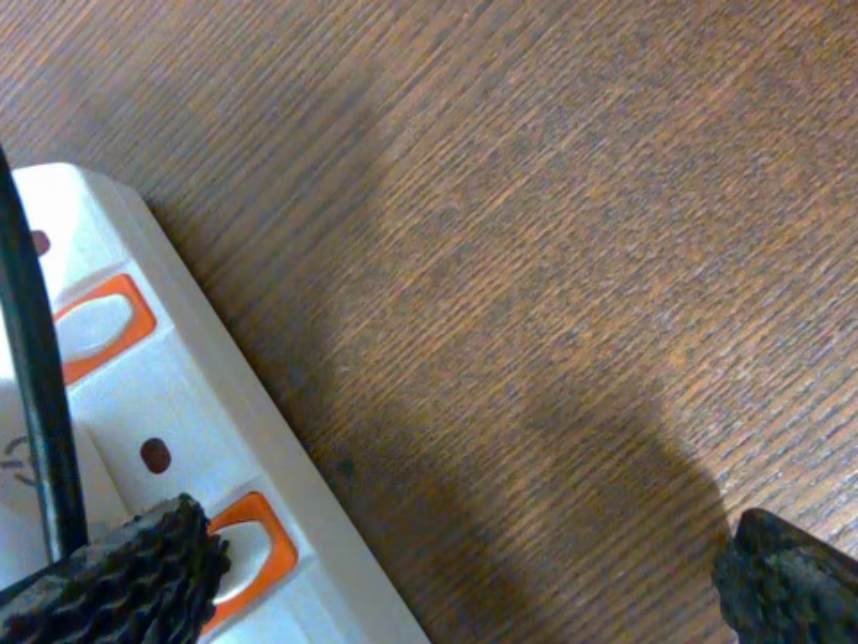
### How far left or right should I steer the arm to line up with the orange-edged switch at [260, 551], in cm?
Just about 3.7 centimeters left.

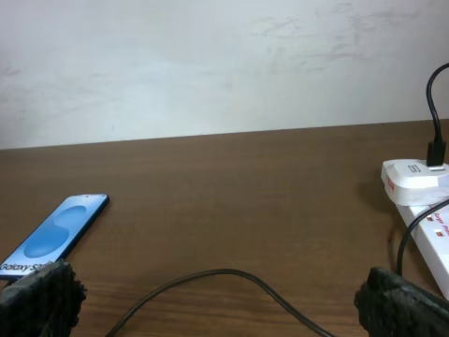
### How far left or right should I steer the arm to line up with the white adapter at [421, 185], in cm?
Just about 20.5 centimeters right.

